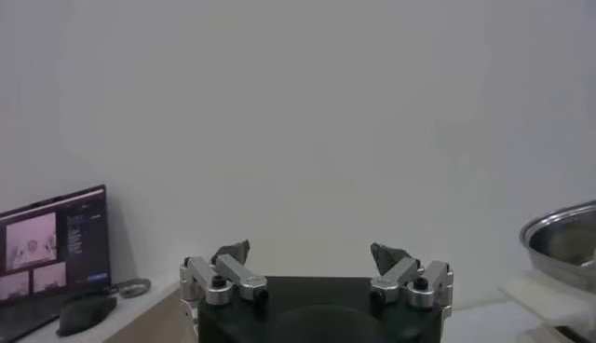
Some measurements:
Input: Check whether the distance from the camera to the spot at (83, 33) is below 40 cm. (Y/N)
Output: N
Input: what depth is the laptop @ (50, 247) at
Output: 77.1 cm
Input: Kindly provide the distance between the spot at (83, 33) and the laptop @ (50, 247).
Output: 55.2 cm
